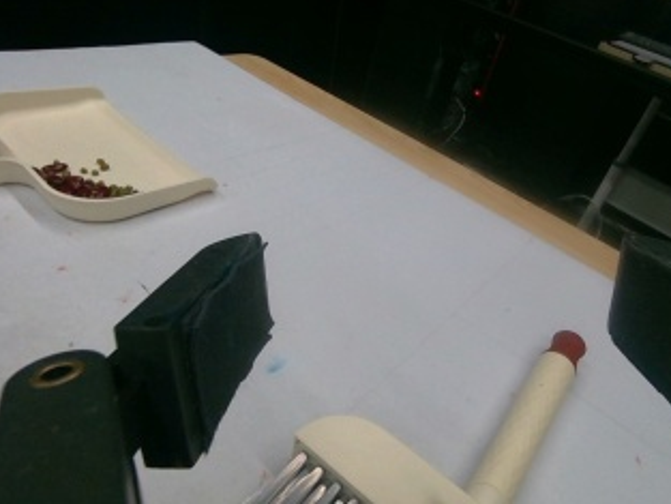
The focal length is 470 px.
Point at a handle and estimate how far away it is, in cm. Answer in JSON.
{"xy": [502, 470], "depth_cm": 21.5}
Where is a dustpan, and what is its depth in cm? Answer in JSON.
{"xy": [48, 125], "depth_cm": 37.7}
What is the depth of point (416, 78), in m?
1.452
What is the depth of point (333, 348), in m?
0.270
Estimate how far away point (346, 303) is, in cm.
30.2
